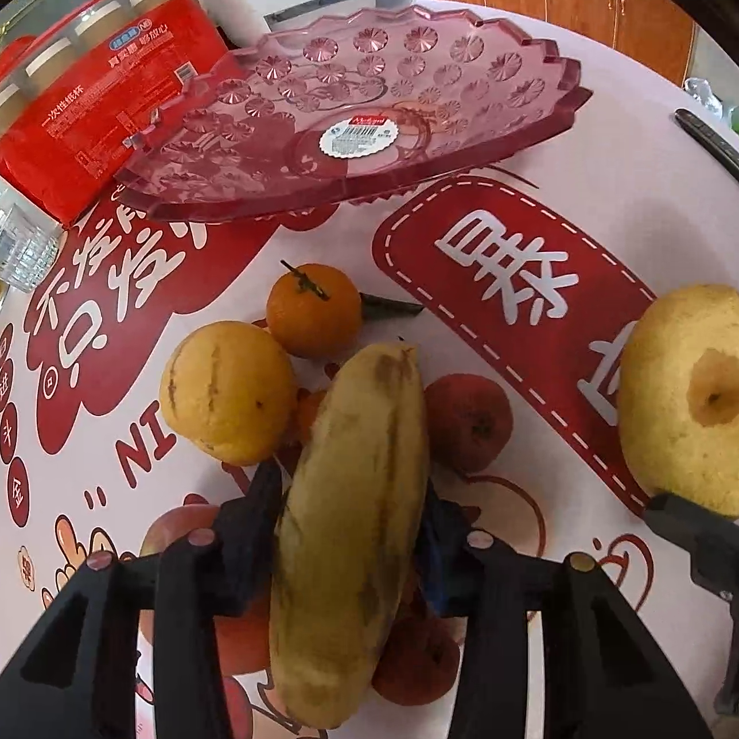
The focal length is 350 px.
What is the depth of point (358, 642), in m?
0.069
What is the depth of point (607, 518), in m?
0.104
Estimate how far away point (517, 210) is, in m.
0.153
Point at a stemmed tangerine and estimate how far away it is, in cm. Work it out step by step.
Location: (314, 311)
Edges: (265, 311), (362, 311)
Size in the image = 362 − 265 = 97 px
Actual size ≈ 3.8 cm
Depth = focal length × actual size / size in the image = 350 × 3.8 / 97 = 13.7 cm
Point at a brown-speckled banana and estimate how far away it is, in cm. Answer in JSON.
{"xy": [356, 522], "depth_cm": 7.4}
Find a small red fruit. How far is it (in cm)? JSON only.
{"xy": [469, 421], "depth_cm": 10.6}
